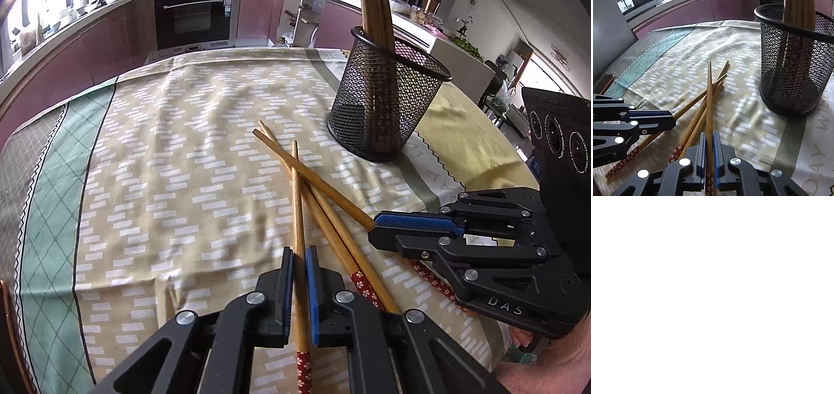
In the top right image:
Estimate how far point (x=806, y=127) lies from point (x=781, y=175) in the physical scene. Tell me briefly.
8.1 centimetres
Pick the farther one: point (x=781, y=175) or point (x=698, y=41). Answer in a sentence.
Point (x=698, y=41) sits farther back.
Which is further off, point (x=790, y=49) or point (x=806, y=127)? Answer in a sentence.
Point (x=806, y=127) is further.
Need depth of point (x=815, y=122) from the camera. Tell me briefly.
Somewhere near 11.3 centimetres.
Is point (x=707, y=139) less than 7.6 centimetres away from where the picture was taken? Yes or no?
No
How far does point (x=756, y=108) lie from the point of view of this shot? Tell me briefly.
Maybe 14.4 centimetres.
